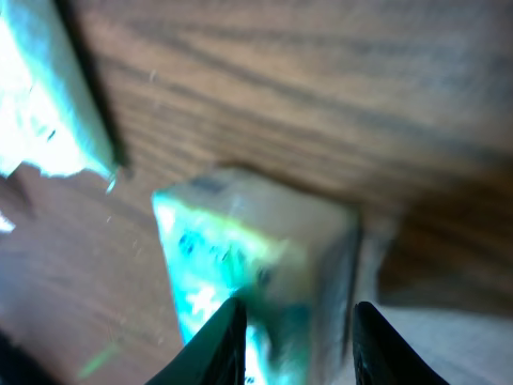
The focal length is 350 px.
[request] Side offset from my fingertips to the green packet at (x=259, y=240) in millimeters? No need to be exact.
[reply] left: 11
